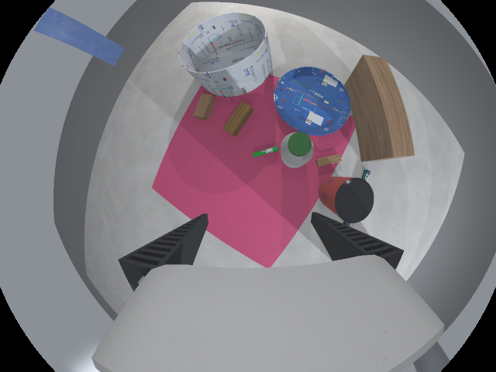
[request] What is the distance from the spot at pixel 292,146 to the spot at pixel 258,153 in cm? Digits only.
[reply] 13.8
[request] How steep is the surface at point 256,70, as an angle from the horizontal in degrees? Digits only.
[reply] 90
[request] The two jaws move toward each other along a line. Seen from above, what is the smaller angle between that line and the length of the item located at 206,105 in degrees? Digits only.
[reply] 70
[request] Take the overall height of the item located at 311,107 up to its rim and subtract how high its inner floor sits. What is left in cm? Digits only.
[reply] 1.3
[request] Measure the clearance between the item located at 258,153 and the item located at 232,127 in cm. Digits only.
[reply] 5.6
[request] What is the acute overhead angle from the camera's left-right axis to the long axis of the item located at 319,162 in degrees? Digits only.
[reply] 14
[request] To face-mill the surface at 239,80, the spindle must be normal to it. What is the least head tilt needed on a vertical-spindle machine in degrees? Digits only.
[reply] 90
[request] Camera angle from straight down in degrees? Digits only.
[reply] 13
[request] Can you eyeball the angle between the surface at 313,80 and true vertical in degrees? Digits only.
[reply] 90
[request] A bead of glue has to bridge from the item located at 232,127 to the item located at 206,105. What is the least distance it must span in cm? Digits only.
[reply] 5.7
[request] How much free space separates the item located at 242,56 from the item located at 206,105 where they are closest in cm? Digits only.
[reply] 0.9
